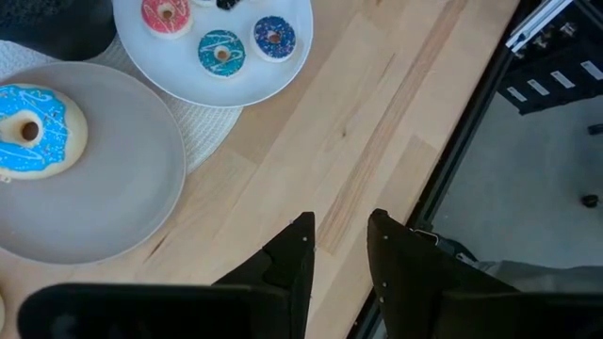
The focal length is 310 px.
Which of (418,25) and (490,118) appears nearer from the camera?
(418,25)

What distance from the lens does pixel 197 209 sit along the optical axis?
319mm

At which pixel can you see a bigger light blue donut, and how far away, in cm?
(34, 131), 26.7 cm

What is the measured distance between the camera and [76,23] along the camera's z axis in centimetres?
23.8

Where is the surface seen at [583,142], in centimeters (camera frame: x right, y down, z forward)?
(146.3, -15.8, 158.0)

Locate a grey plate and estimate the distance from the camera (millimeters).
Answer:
(123,188), 300 millimeters

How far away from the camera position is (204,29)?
324 millimetres

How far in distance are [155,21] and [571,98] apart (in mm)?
683

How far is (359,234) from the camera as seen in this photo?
0.36 meters

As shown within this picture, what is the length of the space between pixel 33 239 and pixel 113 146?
0.352 ft

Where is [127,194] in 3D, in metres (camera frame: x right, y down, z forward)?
(-0.175, 0.021, 0.300)

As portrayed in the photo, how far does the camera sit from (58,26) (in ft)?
0.75

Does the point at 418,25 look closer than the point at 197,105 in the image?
No

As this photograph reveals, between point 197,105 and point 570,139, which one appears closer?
point 197,105

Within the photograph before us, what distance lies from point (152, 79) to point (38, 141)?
0.356 ft

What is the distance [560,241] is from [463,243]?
585mm

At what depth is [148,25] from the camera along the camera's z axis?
11.95 inches

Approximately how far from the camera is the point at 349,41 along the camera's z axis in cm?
36.9

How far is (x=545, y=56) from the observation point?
1.723ft
